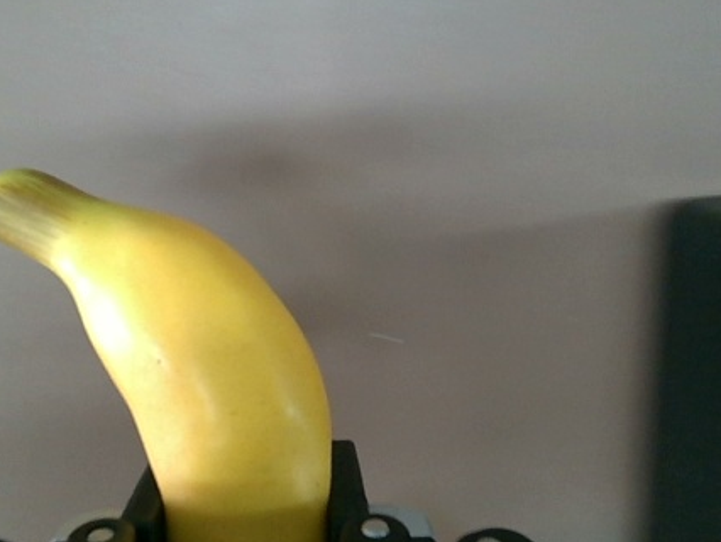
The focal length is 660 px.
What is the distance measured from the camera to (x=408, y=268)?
348 mm

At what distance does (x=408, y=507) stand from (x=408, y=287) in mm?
136

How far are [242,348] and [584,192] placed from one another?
0.865ft

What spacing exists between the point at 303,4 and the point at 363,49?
3.5 centimetres

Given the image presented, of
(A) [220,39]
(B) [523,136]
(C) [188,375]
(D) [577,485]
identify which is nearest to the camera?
(C) [188,375]

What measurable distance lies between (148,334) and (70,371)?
255 mm

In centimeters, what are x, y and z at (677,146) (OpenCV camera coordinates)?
(15.9, -6.3, 34.2)

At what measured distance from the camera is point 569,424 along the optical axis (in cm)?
38.9

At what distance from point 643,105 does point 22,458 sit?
382 millimetres

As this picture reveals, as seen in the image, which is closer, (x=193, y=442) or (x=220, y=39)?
(x=193, y=442)

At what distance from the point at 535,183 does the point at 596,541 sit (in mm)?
226

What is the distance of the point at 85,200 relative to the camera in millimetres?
140

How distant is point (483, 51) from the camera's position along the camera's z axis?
1.035 feet

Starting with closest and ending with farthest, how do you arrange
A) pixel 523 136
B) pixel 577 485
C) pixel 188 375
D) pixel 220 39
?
pixel 188 375, pixel 220 39, pixel 523 136, pixel 577 485

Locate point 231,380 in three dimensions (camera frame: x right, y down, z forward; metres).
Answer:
(-0.025, 0.021, 0.124)

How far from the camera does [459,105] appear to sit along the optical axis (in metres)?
0.323

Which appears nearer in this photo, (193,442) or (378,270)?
(193,442)

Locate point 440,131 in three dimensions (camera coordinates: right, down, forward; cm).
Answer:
(3.9, -6.9, 32.6)

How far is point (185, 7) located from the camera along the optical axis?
0.293 m

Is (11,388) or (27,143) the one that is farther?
(11,388)

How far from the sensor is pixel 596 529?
1.359 ft

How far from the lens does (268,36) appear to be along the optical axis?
0.302 m

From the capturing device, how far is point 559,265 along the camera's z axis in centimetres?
35.6
